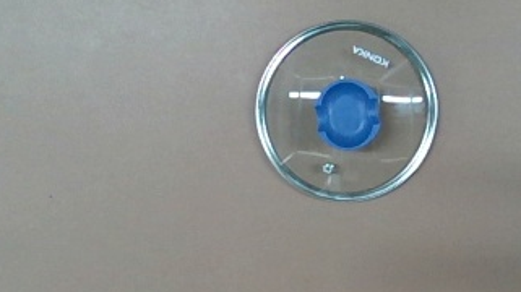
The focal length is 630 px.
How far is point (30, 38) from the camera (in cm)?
59.9
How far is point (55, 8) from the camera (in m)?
0.593
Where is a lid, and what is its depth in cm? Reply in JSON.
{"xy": [346, 104], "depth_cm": 55.0}
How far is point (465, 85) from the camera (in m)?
0.600
